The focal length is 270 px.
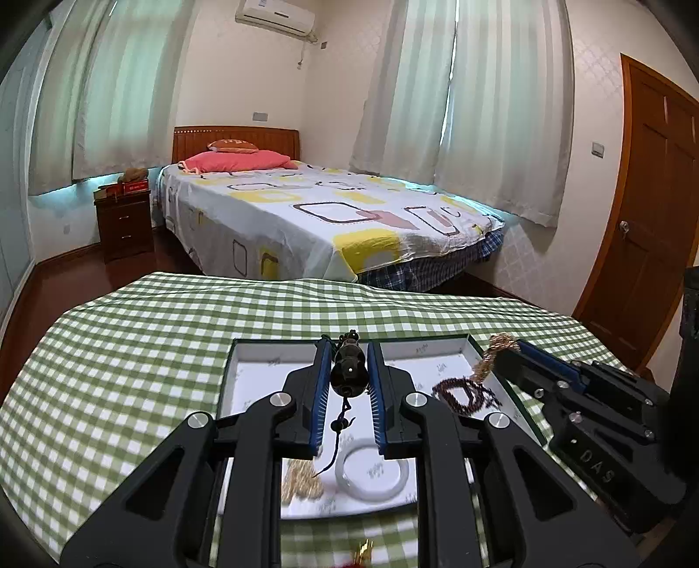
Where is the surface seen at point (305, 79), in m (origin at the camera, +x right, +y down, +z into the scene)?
(-0.487, -2.234, 2.336)

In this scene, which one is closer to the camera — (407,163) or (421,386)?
(421,386)

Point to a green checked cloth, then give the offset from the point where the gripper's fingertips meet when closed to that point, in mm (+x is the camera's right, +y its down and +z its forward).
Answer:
[131, 372], offset (-280, 81, 116)

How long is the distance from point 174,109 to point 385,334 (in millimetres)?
2331

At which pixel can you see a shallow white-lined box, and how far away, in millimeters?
(271, 350), 315 millimeters

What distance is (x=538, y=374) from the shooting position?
0.114 metres

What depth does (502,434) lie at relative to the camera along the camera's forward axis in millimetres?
58

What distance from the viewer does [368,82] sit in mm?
1884

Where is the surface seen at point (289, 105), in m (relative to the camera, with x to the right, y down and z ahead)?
(-0.644, -1.892, 2.386)

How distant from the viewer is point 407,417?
2.91 inches

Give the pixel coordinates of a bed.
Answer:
(328,210)

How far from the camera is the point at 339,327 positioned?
40.9 centimetres

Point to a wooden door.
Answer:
[651, 219]

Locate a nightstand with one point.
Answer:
(125,227)

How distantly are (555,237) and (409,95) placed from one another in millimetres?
1416

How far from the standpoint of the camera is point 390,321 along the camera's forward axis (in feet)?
1.401

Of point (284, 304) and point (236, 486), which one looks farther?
point (284, 304)

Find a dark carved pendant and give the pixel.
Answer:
(348,372)

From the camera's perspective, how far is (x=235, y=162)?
1763 millimetres

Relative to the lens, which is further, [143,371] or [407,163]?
[407,163]

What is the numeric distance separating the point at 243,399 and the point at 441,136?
1.952 metres

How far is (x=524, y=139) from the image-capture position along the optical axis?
120.7 cm

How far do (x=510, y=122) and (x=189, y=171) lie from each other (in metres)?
2.174
